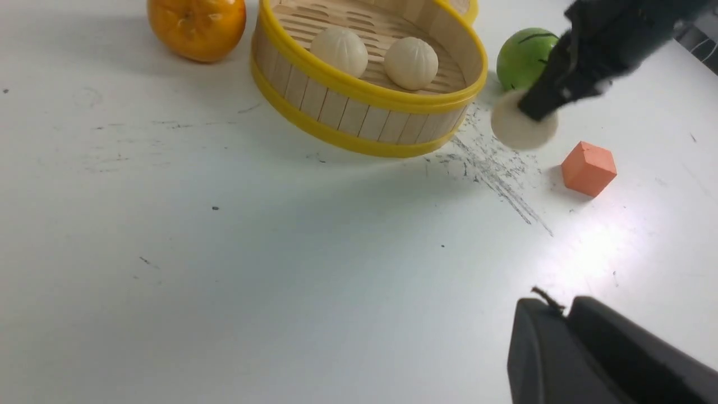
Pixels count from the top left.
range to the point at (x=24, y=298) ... 11.3 inches
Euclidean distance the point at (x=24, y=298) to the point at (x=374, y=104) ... 10.7 inches
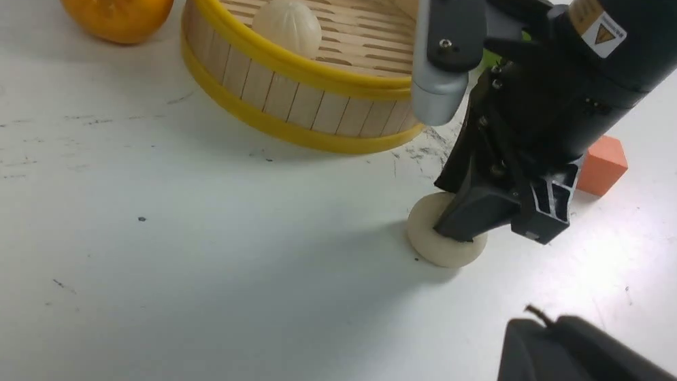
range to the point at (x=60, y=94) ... 16.2 inches
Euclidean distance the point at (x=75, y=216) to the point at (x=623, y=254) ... 15.6 inches
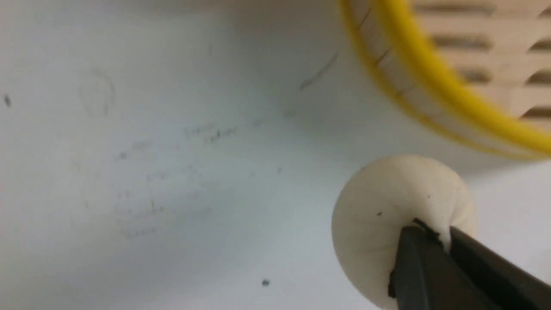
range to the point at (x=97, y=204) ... 9.3 inches
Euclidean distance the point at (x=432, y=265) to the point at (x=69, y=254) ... 8.8 inches
